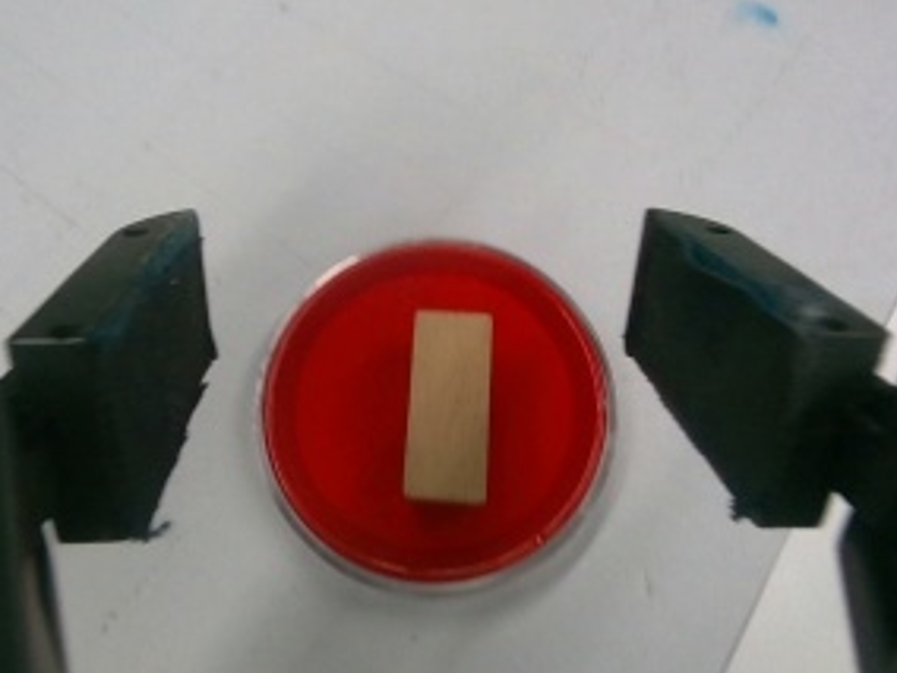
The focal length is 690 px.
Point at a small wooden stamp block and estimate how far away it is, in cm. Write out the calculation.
Pixel: (446, 406)
Edges: (444, 500), (453, 311)
Size in the image = √((453 − 444)² + (500 − 311)²) = 189 px
Actual size ≈ 3.6 cm
Depth = focal length × actual size ÷ size in the image = 690 × 3.6 ÷ 189 = 13.1 cm
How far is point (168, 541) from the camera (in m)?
0.161
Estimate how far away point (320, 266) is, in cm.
18.1
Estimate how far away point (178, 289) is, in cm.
9.6
